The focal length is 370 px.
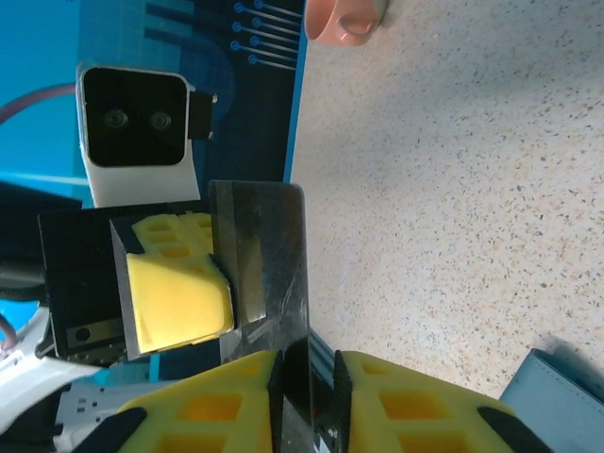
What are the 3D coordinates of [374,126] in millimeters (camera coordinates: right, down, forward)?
(92, -134, 479)

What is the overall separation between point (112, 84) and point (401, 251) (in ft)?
1.08

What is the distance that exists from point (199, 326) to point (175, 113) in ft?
0.34

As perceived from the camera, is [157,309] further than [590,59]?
No

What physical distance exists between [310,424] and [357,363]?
0.97 inches

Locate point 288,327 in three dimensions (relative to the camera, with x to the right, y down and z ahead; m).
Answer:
(-0.004, 0.024, 0.093)

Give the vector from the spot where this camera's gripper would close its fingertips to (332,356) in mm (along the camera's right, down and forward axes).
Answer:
(42, 152, 453)

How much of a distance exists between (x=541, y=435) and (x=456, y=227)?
0.552 ft

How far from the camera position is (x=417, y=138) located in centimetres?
39.6

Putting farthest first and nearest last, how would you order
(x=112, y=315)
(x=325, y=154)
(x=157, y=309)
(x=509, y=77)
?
(x=325, y=154), (x=509, y=77), (x=112, y=315), (x=157, y=309)

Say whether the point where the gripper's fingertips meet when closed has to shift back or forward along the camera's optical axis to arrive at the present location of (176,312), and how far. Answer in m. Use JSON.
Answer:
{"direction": "forward", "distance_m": 0.022}

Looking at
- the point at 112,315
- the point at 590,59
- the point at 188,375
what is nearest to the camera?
the point at 112,315

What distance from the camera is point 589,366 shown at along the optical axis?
8.95 inches

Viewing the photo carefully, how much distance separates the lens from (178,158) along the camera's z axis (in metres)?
0.18

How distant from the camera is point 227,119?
2.537 ft

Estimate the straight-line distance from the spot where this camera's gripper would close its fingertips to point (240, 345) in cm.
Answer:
2.8

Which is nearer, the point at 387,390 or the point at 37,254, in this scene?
the point at 387,390

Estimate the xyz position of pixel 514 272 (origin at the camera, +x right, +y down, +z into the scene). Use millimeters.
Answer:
(161, 32, 279)

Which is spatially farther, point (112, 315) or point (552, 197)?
point (552, 197)

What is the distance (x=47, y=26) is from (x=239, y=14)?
343 mm

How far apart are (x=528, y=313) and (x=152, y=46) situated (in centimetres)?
75.1

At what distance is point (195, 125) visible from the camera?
17.9 centimetres

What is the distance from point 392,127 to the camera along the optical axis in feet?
1.45

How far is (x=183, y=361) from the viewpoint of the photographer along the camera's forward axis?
2.618ft

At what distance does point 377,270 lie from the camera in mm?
449

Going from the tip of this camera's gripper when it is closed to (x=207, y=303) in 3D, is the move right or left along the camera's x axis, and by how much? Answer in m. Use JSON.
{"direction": "left", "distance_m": 0.031}

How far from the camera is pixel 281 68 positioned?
794 mm
